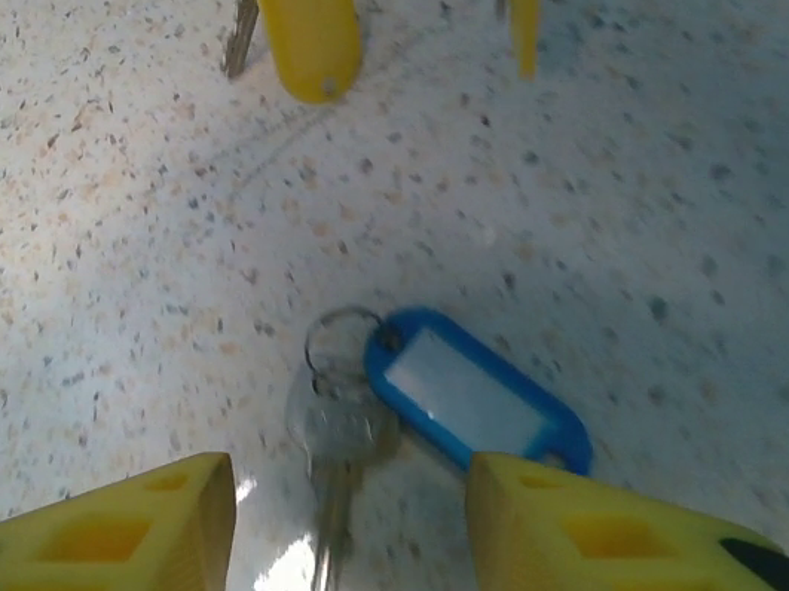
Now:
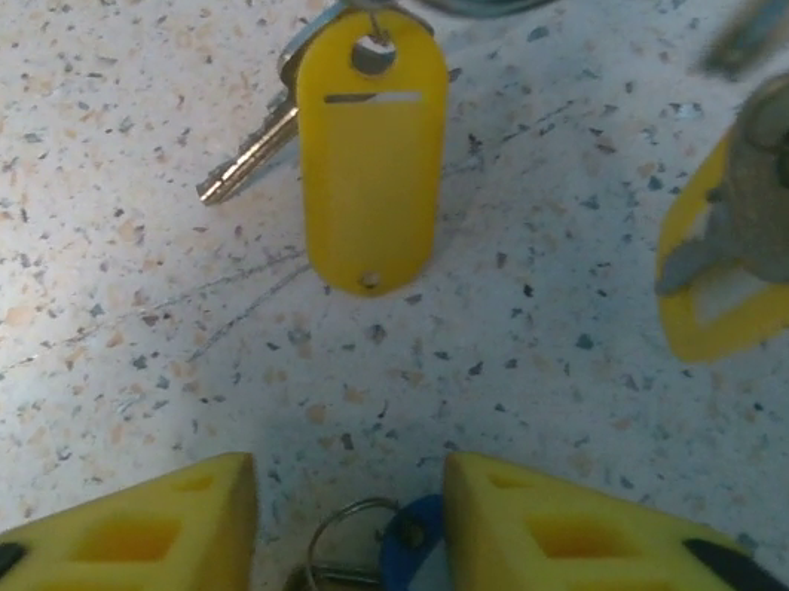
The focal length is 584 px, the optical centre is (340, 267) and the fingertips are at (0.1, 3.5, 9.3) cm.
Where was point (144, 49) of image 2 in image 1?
out of view
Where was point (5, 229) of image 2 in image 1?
[98, 118]
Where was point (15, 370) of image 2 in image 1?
[109, 217]
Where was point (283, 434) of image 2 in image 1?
[296, 245]
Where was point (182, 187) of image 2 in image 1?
[221, 72]
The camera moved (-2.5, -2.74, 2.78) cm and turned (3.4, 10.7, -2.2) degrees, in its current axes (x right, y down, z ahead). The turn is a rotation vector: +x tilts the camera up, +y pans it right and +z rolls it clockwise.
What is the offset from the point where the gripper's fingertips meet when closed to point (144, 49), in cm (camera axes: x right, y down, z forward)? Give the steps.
Match in image 1: out of view, so can't triangulate
Depth by eye ≈ 12.7 cm
Right of the camera = (x − centre x) × depth ÷ focal length = (144 − 340) × 12.7 ÷ 584 = -4.3 cm
Down from the camera = (y − centre y) × depth ÷ focal length = (49 − 267) × 12.7 ÷ 584 = -4.7 cm
From the fingertips = (right, down, depth) − fingertips = (-4.3, -4.7, 12.7) − (0.1, 3.5, 9.3) = (-4.4, -8.2, 3.4) cm
Between the fingers? no
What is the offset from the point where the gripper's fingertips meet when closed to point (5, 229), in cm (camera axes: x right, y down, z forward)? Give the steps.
Match in image 1: (98, 118)
Lens distortion: small
With the camera's turn undone = (98, 118) rotated by (-3.4, -10.7, 2.2) degrees = (-31, 129)
Parallax in y = 129 − 229 = -100 px
Pixels from centre = 129 − 267 = -138 px
Depth = (focal length × move down − pixels from centre × move ahead) ÷ parallax = (584 × (-2.74) − (-138) × 2.78) ÷ (-100) = (-1600.16 − (-383.64)) ÷ (-100) = -1216.52 ÷ (-100) = 12.2 cm
Right of the camera = (x − centre x) × depth ÷ focal length = (5 − 340) × 12.2 ÷ 584 = -7.0 cm
Down from the camera = (y − centre y) × depth ÷ focal length = (229 − 267) × 12.2 ÷ 584 = -0.8 cm
From the fingertips = (right, down, depth) − fingertips = (-7.0, -0.8, 12.2) − (0.1, 3.5, 9.3) = (-7.1, -4.3, 2.9) cm
Between the fingers? no
